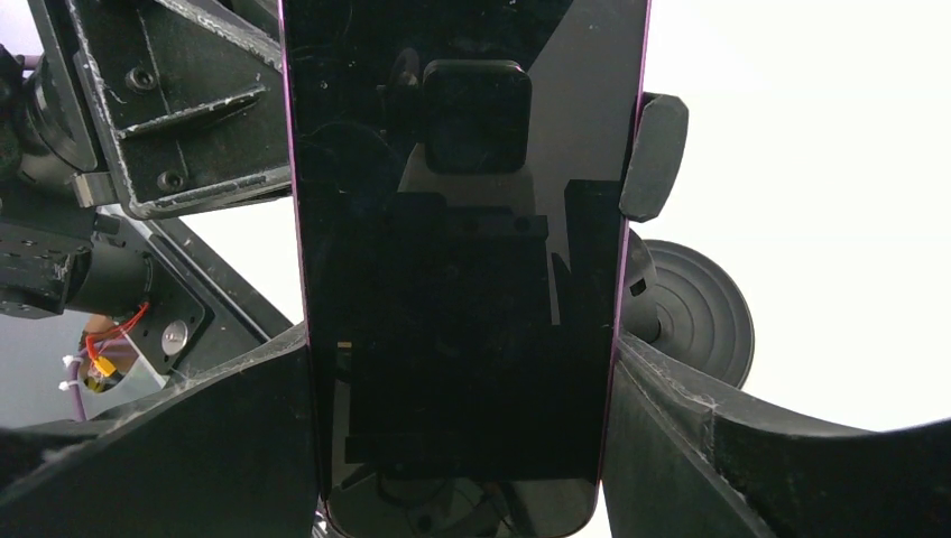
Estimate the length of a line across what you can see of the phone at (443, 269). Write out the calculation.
Real size ~ 6.5 cm
Endpoints: (302, 269), (621, 269)
Size in pixels = 621 - 302 = 319 px
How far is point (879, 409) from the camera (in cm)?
23.5
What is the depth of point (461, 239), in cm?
9.4
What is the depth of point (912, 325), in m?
0.240
